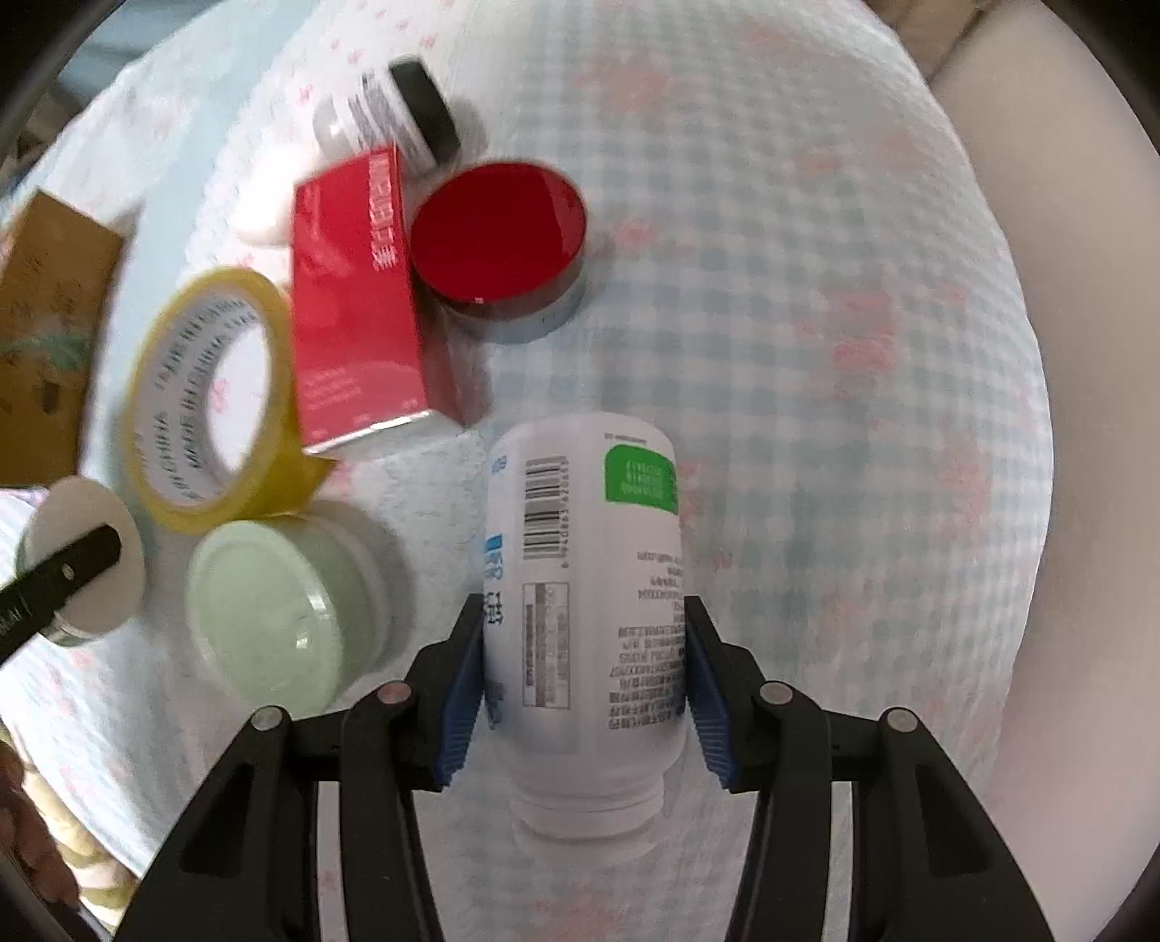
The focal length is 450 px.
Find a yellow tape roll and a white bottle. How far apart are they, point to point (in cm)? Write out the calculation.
Yellow tape roll: pixel (223, 306), depth: about 11.9 cm
White bottle: pixel (581, 570), depth: about 8.9 cm
Difference across the image: about 16.5 cm
Depth difference = 11.9 - 8.9 = 3.0 cm
Distance = sqrt(difference across the image^2 + depth difference^2) = sqrt(16.5^2 + 3.0^2) = 16.8 cm
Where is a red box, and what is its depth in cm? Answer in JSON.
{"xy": [372, 364], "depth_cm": 10.8}
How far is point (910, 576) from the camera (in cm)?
15.0
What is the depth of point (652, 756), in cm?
8.3
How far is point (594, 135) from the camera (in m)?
0.142
